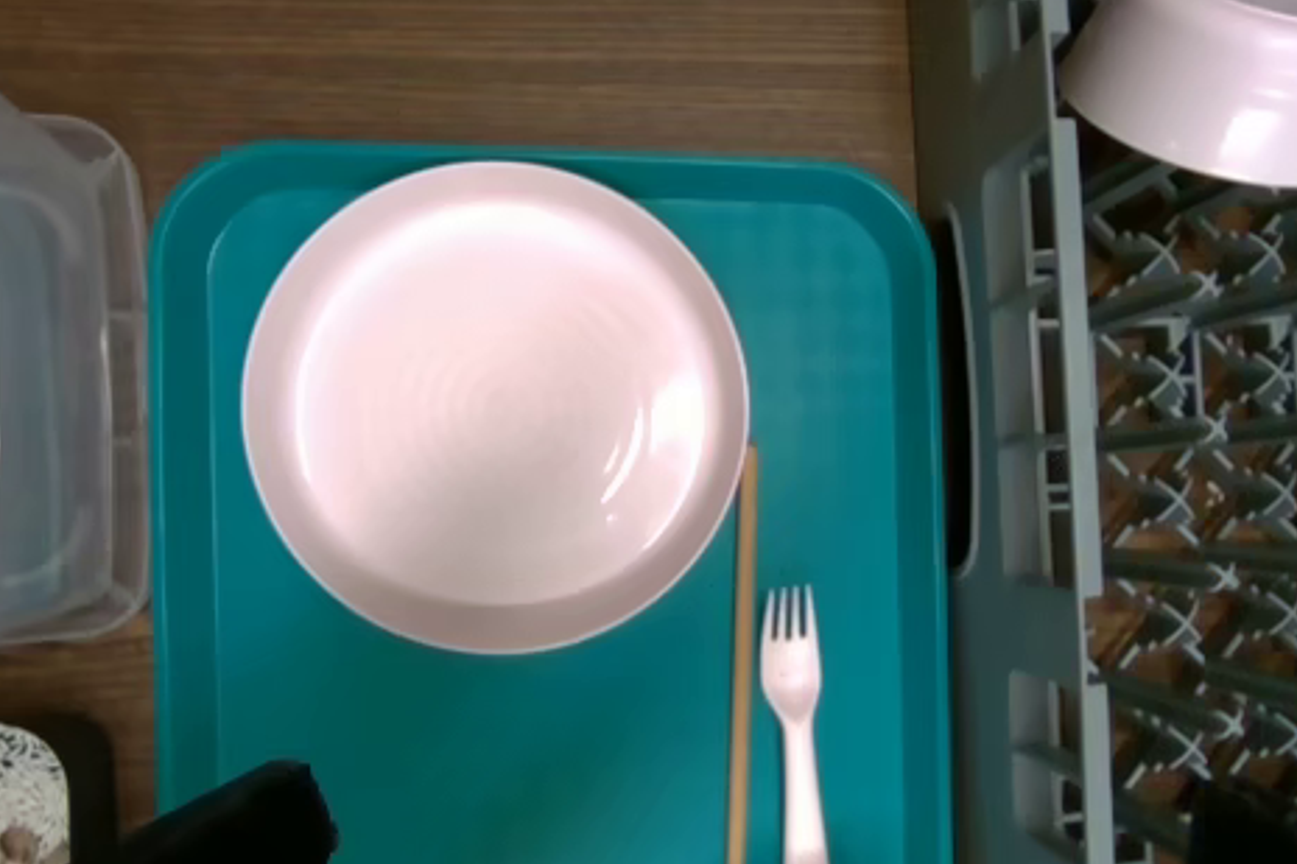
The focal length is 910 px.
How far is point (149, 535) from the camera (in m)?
0.328
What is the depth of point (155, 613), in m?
0.327
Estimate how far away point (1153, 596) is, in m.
0.392
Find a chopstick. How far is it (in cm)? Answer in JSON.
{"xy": [747, 476], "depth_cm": 37.6}
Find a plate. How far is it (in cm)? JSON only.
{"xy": [498, 404], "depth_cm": 36.0}
